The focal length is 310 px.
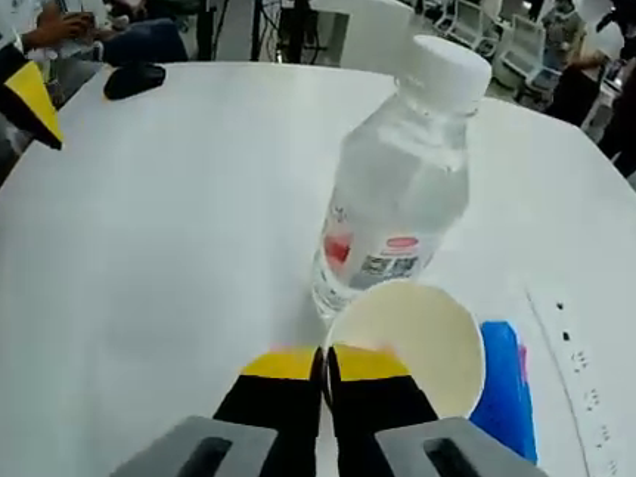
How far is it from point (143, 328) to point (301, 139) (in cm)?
26.6

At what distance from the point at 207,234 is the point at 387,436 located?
223 mm

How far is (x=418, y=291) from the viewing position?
141 mm

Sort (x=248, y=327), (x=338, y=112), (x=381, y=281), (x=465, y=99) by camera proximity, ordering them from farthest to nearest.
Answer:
(x=338, y=112) → (x=248, y=327) → (x=381, y=281) → (x=465, y=99)

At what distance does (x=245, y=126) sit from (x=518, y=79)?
10.385 ft

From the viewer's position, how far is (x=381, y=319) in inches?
5.56

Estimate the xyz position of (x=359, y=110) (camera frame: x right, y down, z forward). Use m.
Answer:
(0.060, -0.185, 0.425)

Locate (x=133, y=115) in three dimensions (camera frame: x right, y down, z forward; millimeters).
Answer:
(-247, -157, 341)

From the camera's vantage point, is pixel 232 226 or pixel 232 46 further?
pixel 232 46

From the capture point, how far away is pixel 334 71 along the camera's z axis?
50.7cm

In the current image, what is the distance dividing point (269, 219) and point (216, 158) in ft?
0.330

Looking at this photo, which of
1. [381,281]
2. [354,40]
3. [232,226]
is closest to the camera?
[381,281]

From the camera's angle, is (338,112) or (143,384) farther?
(338,112)

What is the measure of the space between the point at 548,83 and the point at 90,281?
3347 millimetres

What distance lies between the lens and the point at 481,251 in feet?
0.937

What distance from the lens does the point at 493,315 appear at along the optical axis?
0.240 metres

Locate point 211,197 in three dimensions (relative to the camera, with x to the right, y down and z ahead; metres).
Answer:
(-0.098, -0.037, 0.277)

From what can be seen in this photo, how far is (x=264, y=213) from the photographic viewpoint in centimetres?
27.4

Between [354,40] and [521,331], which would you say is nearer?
[521,331]

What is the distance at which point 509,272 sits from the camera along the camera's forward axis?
27.3 centimetres

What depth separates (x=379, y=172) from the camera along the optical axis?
0.402ft

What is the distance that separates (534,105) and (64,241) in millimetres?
3377

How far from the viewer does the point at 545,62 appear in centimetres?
202.8
